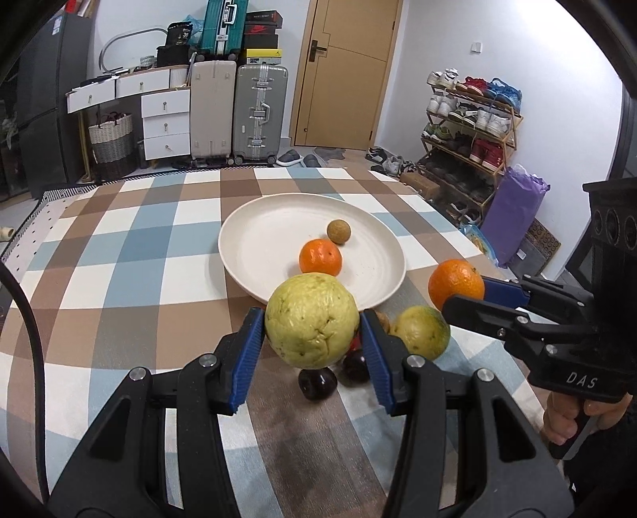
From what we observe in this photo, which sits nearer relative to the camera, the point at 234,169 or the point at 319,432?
the point at 319,432

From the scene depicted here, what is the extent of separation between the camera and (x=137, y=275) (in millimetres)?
205

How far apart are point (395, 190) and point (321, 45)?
2033 mm

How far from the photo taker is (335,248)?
0.230 m

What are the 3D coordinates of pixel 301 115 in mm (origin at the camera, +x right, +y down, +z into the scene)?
(-95, -1239, 2032)

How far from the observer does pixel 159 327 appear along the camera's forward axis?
0.169m

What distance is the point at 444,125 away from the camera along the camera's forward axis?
1.483 meters

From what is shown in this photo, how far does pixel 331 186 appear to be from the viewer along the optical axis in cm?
43.3

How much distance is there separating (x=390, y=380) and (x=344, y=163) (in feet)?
6.833

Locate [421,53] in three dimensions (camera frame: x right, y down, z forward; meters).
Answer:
(1.005, -1.791, 1.535)

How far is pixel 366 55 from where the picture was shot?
176.7 centimetres

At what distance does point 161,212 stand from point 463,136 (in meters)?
1.767

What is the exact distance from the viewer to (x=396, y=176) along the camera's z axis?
1846 mm

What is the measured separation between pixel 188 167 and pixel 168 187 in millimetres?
1388

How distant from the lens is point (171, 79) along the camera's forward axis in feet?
3.635

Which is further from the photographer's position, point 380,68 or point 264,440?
point 380,68
